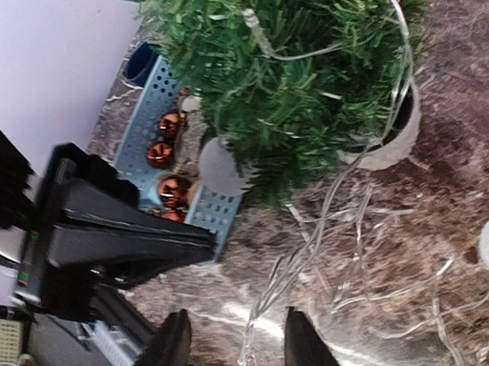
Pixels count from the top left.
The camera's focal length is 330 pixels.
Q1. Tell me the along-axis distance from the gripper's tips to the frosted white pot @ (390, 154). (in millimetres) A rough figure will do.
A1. Approx. 187mm

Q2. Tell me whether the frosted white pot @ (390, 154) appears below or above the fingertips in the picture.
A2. Above

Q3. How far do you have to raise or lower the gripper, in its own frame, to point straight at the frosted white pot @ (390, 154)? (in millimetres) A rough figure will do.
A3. Down: 25mm

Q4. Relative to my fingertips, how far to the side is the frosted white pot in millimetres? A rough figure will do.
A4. Right: 138mm

